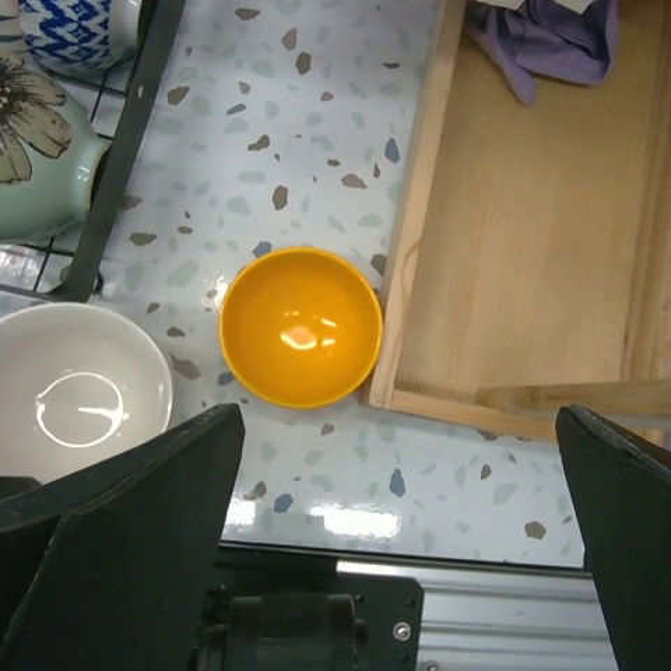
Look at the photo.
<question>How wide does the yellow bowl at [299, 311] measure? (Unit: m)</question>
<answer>0.109 metres</answer>
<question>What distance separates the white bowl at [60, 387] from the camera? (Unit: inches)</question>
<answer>15.4 inches</answer>
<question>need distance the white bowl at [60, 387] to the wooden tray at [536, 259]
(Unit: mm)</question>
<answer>385 millimetres</answer>
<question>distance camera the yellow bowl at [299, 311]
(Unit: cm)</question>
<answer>40.9 centimetres</answer>
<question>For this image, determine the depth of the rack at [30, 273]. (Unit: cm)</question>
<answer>39.7 centimetres</answer>
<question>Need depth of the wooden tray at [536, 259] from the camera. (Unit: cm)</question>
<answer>47.6 centimetres</answer>
